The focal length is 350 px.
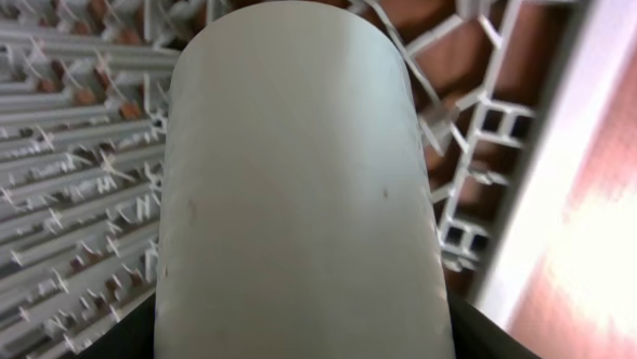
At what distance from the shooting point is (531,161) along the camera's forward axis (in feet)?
0.54

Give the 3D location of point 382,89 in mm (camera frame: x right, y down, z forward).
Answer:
(15, -20, 80)

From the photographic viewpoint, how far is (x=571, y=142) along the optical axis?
157 mm

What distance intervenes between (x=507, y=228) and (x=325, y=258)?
14.9 cm

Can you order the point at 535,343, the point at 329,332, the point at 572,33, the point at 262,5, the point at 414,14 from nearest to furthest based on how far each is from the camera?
the point at 329,332 → the point at 262,5 → the point at 572,33 → the point at 414,14 → the point at 535,343

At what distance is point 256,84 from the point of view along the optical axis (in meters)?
0.07

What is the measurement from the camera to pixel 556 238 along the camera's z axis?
197 mm

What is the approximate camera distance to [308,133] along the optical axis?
0.222ft

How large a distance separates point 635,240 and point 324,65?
20.3cm

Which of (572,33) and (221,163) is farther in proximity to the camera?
(572,33)

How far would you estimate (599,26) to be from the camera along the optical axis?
142 mm

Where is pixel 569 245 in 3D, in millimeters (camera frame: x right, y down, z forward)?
(138, 36, 196)

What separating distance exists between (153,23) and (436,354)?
9.58 inches

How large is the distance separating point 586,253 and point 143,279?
34.5 cm

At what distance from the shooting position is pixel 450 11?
0.18 metres

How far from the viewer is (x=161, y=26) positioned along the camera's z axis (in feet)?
0.74

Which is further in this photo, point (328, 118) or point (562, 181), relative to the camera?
point (562, 181)

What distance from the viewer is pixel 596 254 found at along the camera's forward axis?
0.631ft

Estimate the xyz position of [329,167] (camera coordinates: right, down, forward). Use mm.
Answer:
(2, -2, 66)

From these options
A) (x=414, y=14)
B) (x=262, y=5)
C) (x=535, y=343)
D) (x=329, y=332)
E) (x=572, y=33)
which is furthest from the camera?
(x=535, y=343)

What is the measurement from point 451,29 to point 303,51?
0.426 ft

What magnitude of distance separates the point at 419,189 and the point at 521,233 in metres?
0.12

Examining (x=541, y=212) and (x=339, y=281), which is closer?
(x=339, y=281)
